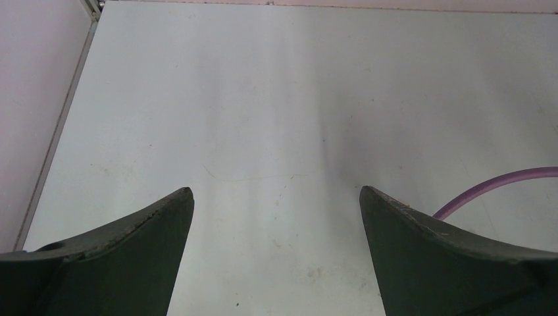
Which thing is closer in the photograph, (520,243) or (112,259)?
(112,259)

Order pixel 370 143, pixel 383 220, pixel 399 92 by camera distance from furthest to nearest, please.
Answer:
pixel 399 92 > pixel 370 143 > pixel 383 220

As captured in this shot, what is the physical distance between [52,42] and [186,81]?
0.24 m

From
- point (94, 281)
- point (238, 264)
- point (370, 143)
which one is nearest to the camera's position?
point (94, 281)

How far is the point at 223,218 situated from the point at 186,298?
4.40 inches

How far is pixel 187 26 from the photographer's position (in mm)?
562

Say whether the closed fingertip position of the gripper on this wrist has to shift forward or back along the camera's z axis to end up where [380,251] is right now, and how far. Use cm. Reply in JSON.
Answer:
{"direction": "back", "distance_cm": 3.0}

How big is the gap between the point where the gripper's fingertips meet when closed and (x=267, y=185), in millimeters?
284

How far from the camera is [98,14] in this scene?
0.58m

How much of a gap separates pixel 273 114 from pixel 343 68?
173 millimetres

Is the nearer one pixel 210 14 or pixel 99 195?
pixel 99 195

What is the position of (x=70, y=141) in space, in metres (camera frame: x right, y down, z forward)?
(-0.334, -0.027, 0.443)

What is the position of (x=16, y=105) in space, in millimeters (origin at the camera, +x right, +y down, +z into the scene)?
(-393, -80, 417)

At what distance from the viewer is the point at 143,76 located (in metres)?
0.50

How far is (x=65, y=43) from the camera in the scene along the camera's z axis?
517 millimetres

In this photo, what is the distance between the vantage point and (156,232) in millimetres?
103

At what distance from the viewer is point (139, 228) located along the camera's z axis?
91mm

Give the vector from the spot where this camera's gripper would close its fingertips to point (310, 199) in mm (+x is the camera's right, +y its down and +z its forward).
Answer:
(46, 43, 278)

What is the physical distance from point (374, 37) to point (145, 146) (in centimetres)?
48.7

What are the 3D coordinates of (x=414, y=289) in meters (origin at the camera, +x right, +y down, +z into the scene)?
(0.043, 0.042, 0.089)

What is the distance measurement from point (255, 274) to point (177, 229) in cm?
28.4

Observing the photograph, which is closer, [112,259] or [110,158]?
[112,259]

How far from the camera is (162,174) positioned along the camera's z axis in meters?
0.43

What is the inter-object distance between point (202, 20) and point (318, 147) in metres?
0.36

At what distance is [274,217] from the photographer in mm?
412

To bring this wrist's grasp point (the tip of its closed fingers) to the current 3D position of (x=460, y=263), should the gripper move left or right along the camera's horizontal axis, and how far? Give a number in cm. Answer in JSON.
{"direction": "right", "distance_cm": 4.5}

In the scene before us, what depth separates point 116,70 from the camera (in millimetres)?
506
